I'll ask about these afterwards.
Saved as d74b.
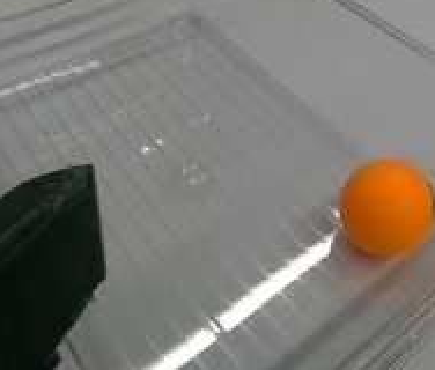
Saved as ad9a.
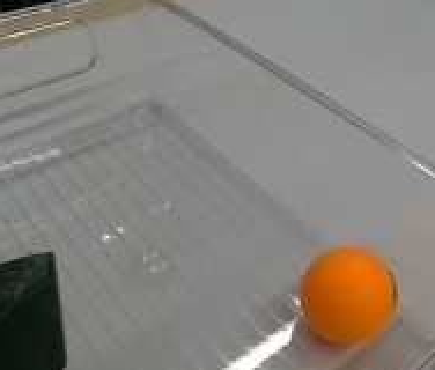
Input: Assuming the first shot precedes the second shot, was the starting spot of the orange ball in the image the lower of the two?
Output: no
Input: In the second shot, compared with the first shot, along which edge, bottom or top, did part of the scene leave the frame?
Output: bottom
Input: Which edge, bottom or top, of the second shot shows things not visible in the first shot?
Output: top
